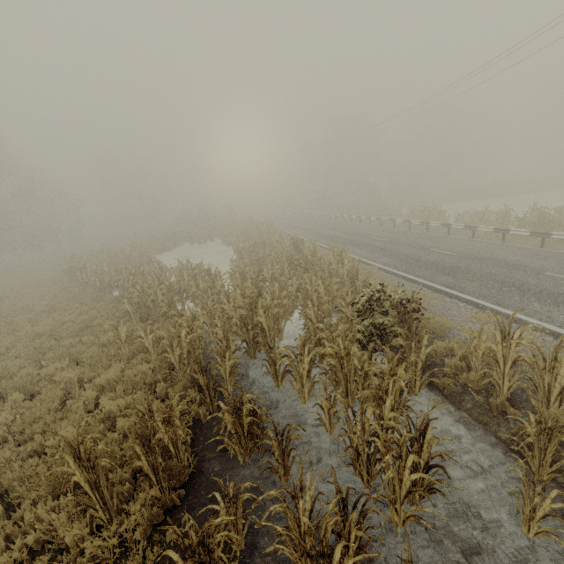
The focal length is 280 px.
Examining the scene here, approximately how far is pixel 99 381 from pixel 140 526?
180 inches

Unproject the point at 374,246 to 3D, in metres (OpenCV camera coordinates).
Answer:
(6.18, -2.37, 18.73)

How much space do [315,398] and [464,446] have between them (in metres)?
3.02

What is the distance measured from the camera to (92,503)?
4391 millimetres

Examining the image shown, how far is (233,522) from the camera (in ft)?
11.3

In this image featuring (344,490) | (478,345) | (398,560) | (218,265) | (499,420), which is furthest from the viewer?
(218,265)

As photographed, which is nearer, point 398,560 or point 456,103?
point 398,560

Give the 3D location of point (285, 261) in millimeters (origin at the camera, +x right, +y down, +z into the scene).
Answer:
(194, -1014, 13812)

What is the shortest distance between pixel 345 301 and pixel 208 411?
190 inches

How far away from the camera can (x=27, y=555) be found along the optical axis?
14.2 feet

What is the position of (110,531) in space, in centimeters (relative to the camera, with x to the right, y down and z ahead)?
(-251, 366, 414)

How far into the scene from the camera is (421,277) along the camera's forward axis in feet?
40.5

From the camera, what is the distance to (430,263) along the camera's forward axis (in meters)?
13.8

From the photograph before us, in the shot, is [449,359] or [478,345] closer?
[478,345]

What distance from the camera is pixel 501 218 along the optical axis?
17.2 metres

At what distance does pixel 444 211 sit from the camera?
26.0 metres

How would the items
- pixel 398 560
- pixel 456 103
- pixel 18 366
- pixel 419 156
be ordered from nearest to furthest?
pixel 398 560 < pixel 18 366 < pixel 456 103 < pixel 419 156

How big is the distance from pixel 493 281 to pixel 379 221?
820 inches

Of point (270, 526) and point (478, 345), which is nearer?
point (270, 526)

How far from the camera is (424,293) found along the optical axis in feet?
35.2
